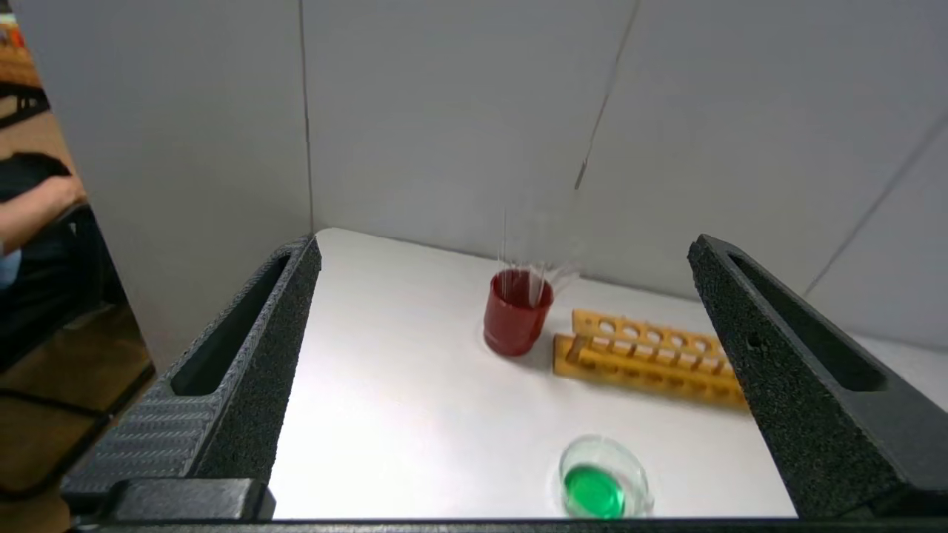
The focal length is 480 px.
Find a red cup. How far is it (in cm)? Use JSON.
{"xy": [515, 320], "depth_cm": 58.8}
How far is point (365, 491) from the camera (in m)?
0.462
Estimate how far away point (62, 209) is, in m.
1.024
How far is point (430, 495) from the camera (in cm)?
46.7
